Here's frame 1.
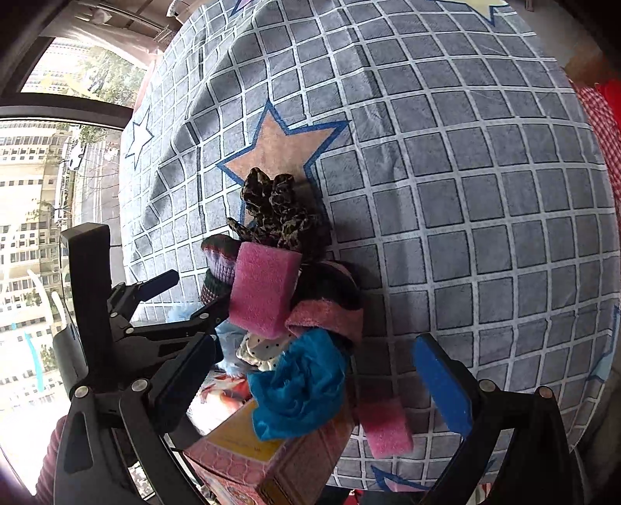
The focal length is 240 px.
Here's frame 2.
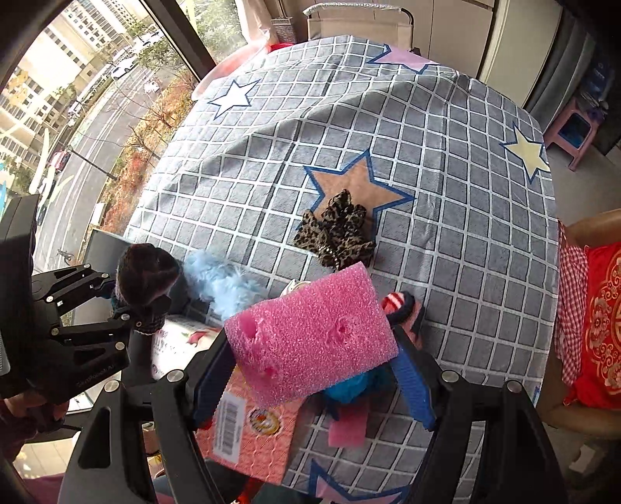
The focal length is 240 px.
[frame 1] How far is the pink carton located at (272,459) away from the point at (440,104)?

29.4 cm or so.

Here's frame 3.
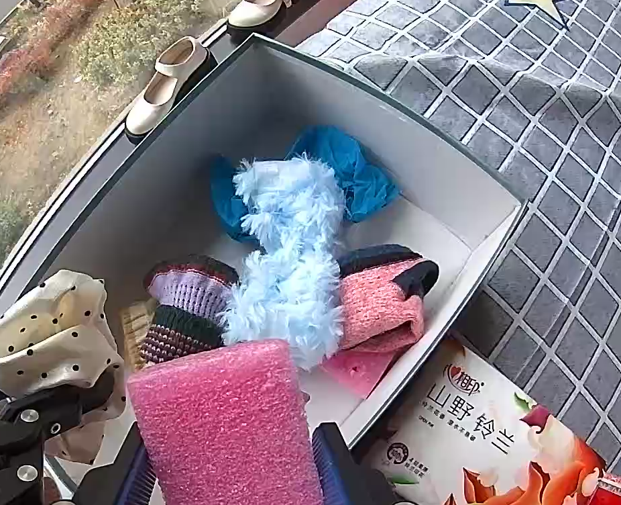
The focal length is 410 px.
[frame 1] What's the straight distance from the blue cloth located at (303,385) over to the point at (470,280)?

My estimate is 14.7 cm.

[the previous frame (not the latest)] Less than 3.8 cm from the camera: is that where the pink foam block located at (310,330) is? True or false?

false

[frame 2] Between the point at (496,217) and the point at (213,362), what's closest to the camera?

The point at (213,362) sits closer.

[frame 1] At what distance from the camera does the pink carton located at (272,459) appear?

Close to 11.2 cm.

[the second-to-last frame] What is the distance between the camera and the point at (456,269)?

The point at (456,269) sits about 26.1 cm away.

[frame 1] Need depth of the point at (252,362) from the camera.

21.8 cm.

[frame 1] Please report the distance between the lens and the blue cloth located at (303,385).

13.8 cm, roughly.

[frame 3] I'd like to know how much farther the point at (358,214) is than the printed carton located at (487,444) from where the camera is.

Estimated 7.3 cm.

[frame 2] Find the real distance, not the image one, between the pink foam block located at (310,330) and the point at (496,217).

That's roughly 32.3 cm.

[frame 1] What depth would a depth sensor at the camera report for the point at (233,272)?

About 19.9 cm.

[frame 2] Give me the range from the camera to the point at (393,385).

Somewhere near 24.5 cm.

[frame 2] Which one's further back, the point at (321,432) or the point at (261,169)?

The point at (261,169) is farther.

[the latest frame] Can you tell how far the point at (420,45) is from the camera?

Approximately 35.2 cm.

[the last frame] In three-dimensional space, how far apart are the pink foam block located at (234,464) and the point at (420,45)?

~38.3 cm

